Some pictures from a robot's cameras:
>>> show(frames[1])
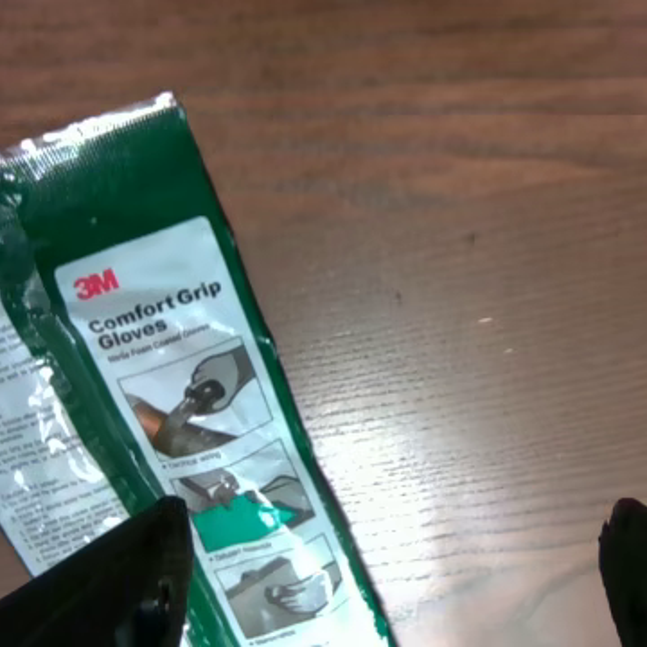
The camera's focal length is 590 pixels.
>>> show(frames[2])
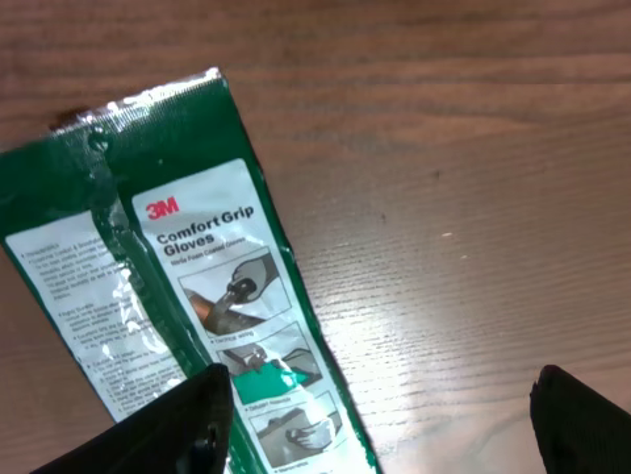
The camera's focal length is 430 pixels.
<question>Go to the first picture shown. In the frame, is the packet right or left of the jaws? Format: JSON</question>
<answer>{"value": "left"}</answer>
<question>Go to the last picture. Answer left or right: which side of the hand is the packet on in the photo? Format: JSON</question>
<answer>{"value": "left"}</answer>
